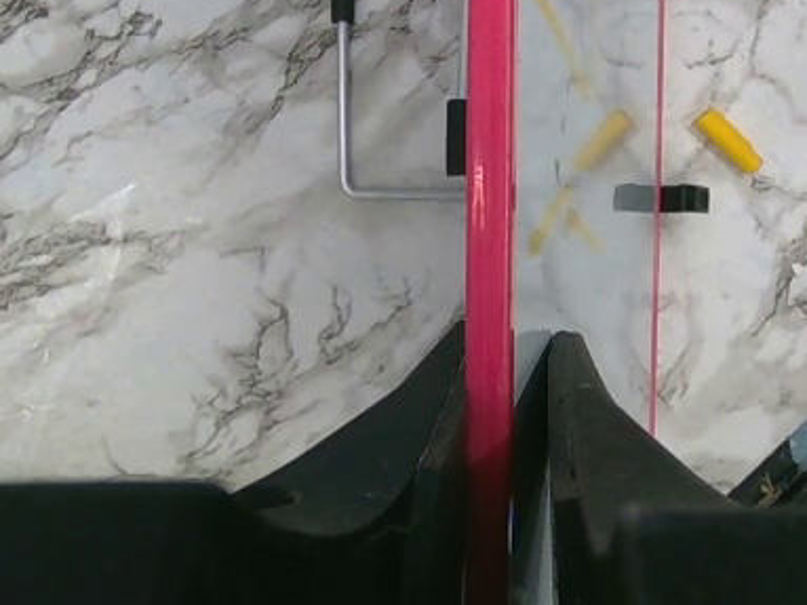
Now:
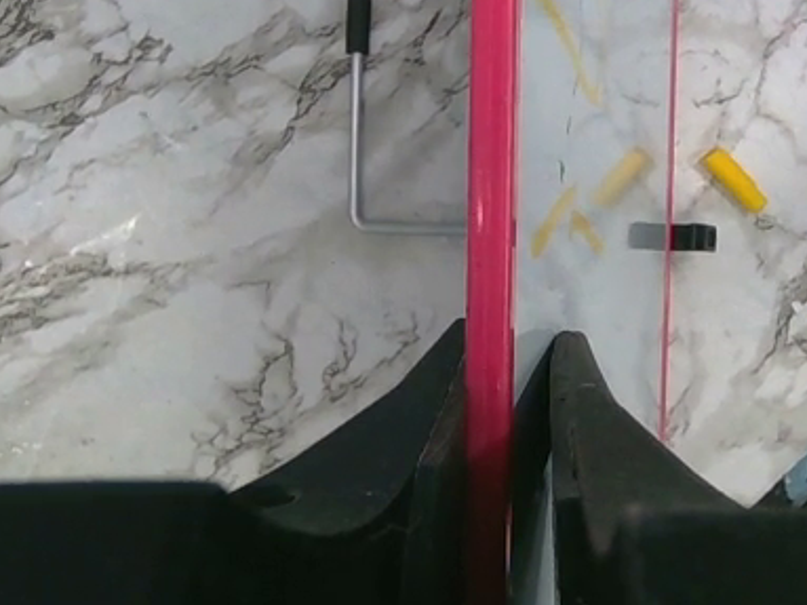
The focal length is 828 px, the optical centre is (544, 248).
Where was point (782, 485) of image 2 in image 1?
[786, 448]
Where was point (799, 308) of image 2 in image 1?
[800, 270]
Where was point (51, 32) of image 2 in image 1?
[45, 10]
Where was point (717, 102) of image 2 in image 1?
[710, 63]
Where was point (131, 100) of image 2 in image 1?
[124, 73]
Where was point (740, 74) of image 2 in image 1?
[733, 35]
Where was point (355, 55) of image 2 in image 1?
[340, 25]
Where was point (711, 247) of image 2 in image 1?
[703, 208]
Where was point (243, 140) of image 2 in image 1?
[234, 110]
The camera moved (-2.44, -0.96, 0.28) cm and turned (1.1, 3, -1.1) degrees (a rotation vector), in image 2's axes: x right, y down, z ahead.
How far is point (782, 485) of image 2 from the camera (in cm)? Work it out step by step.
In image 1: (786, 448)
Lens distortion: small
Without the rotation = (786, 448) rotated by (-1.1, -3, 1.1) degrees = (737, 466)
Disparity in x = 737 - 782 = -45 px
Pixels from centre = 737 - 544 = 193 px
Depth = (focal length · move right - pixels from centre · move ahead) / disparity = (828 · (-2.44) - 193 · 0.28) / (-45) = (-2020.32 - 54.04) / (-45) = -2074.36 / (-45) = 46.1 cm
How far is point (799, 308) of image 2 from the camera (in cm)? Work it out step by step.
In image 1: (800, 270)
Lens distortion: small
Without the rotation = (800, 270) rotated by (-1.1, -3, 1.1) degrees = (753, 290)
Disparity in x = 753 - 799 = -46 px
Pixels from centre = 753 - 544 = 209 px
Depth = (focal length · move right - pixels from centre · move ahead) / disparity = (828 · (-2.44) - 209 · 0.28) / (-46) = (-2020.32 - 58.52) / (-46) = -2078.84 / (-46) = 45.2 cm
